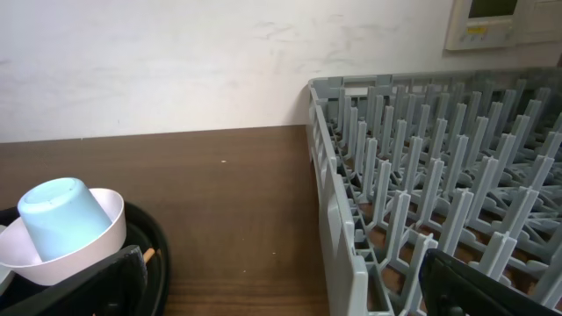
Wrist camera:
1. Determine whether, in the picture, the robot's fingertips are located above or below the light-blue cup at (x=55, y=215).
Below
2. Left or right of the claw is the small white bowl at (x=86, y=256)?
Left
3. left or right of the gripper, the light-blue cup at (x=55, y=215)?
Left
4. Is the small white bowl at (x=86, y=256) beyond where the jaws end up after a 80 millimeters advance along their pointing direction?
Yes
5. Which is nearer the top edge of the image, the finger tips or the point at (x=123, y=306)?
The finger tips
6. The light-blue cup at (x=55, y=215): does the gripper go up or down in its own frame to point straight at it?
Down
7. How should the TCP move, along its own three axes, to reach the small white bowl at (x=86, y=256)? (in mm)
197 millimeters left; 141 millimeters down; 146 millimeters forward
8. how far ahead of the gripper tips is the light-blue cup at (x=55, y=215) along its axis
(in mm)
~163 millimeters
